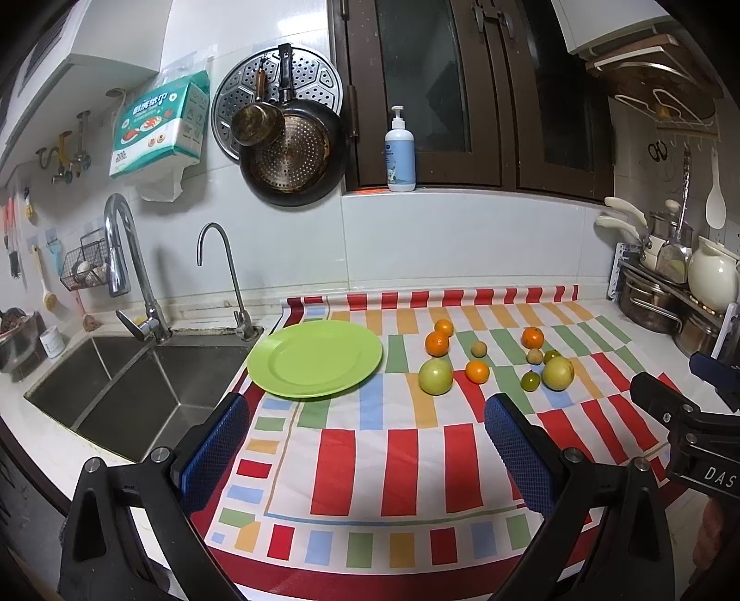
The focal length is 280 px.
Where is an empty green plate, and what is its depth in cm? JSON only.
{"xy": [315, 359], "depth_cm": 45.2}
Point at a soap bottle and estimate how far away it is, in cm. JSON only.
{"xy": [400, 153], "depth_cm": 49.4}
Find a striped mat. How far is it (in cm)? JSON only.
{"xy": [398, 458], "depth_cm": 28.0}
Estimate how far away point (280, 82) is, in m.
0.398
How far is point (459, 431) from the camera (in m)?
0.304
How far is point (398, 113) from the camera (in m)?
0.469
